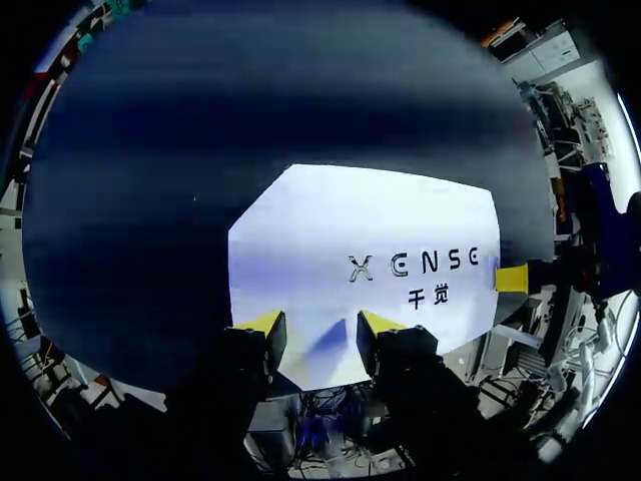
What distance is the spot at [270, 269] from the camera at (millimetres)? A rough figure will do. Around 108 millimeters.
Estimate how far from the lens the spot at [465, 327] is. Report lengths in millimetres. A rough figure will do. Close to 153 millimeters.
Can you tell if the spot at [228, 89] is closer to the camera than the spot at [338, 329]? no
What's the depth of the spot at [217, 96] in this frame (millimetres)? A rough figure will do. It's about 145 millimeters away.
